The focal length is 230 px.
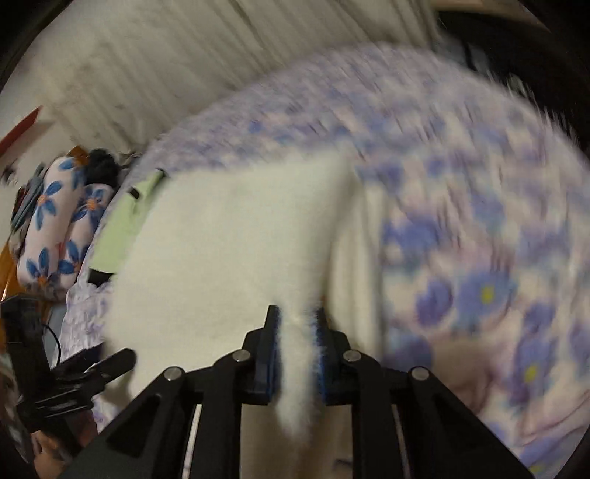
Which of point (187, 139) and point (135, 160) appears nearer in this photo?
point (187, 139)

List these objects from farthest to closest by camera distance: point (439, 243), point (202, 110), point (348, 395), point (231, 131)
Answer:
point (202, 110)
point (231, 131)
point (439, 243)
point (348, 395)

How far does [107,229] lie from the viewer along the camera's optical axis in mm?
481

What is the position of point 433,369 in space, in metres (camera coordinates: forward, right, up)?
(0.113, 0.090, -0.075)

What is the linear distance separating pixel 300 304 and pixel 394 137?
260mm

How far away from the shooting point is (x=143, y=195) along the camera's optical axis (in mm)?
445

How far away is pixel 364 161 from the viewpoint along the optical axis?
25.6 cm

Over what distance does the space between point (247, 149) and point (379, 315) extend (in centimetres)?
38.4

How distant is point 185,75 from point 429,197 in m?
1.411

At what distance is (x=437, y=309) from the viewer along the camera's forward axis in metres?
0.134

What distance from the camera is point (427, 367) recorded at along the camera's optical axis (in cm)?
11.5

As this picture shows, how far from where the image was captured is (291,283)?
14.0 centimetres

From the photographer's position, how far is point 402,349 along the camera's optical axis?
0.132m

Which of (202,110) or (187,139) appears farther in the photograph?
(202,110)

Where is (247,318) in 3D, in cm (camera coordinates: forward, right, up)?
(13.9, -3.1, -4.2)

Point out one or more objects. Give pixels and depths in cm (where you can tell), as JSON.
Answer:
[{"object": "white garment", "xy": [235, 250], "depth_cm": 17.8}, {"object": "curtain", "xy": [147, 66]}]

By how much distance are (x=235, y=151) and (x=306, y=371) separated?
0.433 meters

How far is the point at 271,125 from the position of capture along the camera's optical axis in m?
0.423
